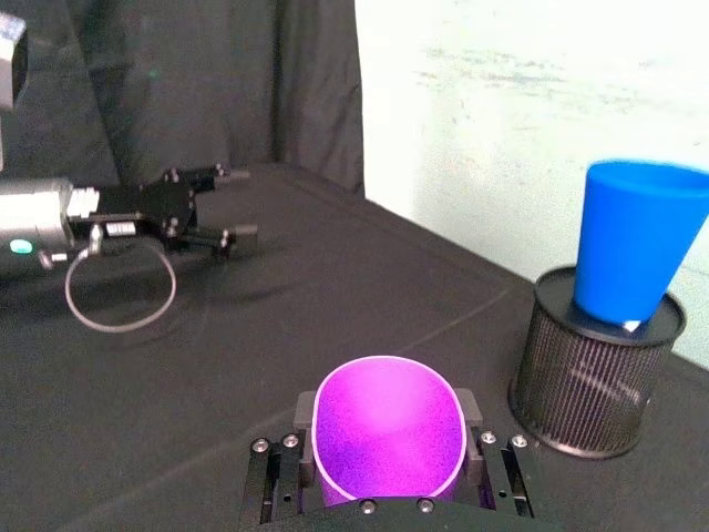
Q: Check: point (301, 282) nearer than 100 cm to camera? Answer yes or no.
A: yes
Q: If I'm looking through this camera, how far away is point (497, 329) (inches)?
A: 16 in
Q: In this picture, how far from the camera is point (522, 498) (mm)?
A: 125 mm
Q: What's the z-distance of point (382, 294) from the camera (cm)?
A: 46 cm
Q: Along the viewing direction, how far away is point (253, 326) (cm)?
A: 41 cm
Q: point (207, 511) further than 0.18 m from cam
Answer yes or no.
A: yes
